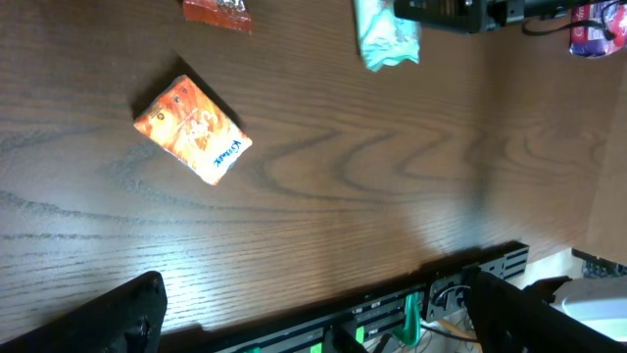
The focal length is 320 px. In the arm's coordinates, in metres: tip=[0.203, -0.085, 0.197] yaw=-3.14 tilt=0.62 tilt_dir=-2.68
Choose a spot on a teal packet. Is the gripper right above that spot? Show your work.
Teal packet: pixel (388, 34)
Spot straight below the gripper: (179, 175)
Error right in the picture ≈ 0.213 m
Error up in the picture ≈ 0.138 m
Picture right, in the arm's axes = (cos(yaw), sin(yaw)) = (cos(-3.14), sin(-3.14)) = (-1.000, -0.002)
Picture up, in the arm's axes = (-sin(yaw), cos(yaw)) = (0.002, -1.000)
Move = error right × picture right + error up × picture up = 0.213 × (-1.000, -0.002) + 0.138 × (0.002, -1.000) = (-0.213, -0.138) m
Target = tip + move = (0.203, -0.085) + (-0.213, -0.138) = (-0.010, -0.223) m
Length of the move = √((-0.213)² + (-0.138)²) = 0.254 m
Lined up (within 0.02 m)? 0.254 ≥ 0.02, so no
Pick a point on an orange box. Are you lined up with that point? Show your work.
Orange box: pixel (183, 122)
Spot straight below the gripper: (179, 175)
Error right in the picture ≈ 0.000 m
Error up in the picture ≈ 0.046 m
Picture right, in the arm's axes = (cos(yaw), sin(yaw)) = (cos(-3.14), sin(-3.14)) = (-1.000, -0.002)
Picture up, in the arm's axes = (-sin(yaw), cos(yaw)) = (0.002, -1.000)
Move = error right × picture right + error up × picture up = 0.000 × (-1.000, -0.002) + 0.046 × (0.002, -1.000) = (0.000, -0.046) m
Target = tip + move = (0.203, -0.085) + (0.000, -0.046) = (0.203, -0.131) m
Length of the move = √(0.000² + (-0.046)²) = 0.046 m
Lined up (within 0.02 m)? 0.046 ≥ 0.02, so no
